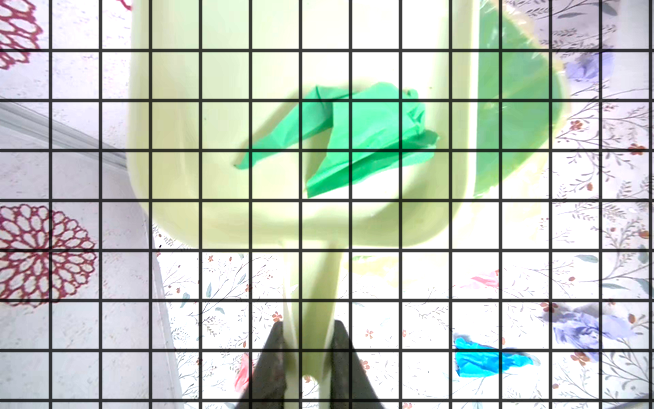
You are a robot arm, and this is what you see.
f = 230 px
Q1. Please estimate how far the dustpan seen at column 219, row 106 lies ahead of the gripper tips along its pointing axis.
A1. roughly 1.9 in

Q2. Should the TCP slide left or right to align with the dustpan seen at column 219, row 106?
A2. left

